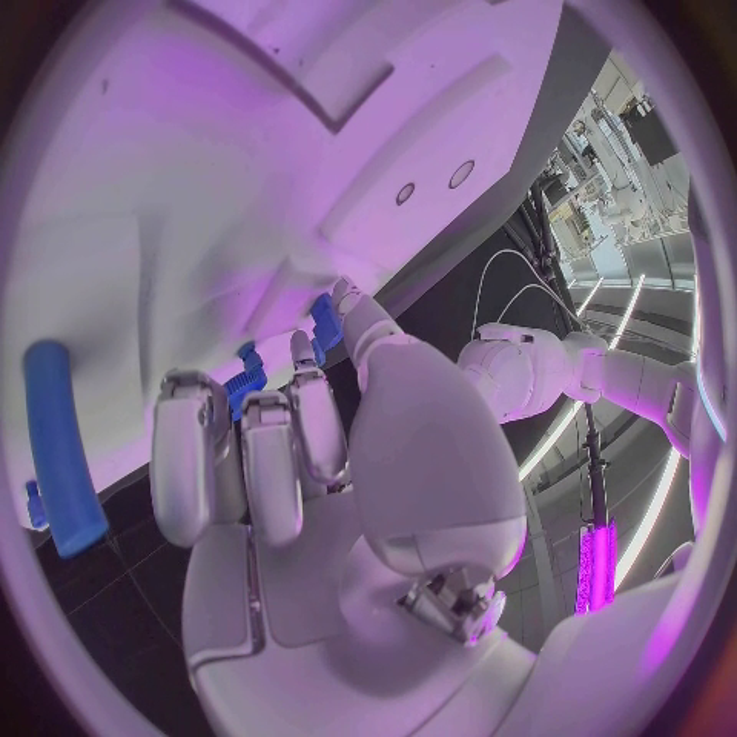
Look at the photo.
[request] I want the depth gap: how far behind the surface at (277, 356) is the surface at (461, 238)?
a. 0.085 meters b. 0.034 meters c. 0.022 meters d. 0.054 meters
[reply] a. 0.085 meters
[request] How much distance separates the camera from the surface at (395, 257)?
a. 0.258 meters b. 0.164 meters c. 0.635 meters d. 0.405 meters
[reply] b. 0.164 meters
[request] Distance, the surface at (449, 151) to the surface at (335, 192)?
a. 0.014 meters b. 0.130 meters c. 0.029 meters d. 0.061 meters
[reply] d. 0.061 meters
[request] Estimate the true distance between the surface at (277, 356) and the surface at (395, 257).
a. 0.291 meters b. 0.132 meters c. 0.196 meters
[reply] b. 0.132 meters
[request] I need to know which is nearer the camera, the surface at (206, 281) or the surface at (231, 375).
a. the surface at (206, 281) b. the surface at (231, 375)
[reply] a. the surface at (206, 281)
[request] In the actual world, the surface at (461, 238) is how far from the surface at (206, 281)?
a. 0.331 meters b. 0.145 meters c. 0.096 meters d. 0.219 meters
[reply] a. 0.331 meters
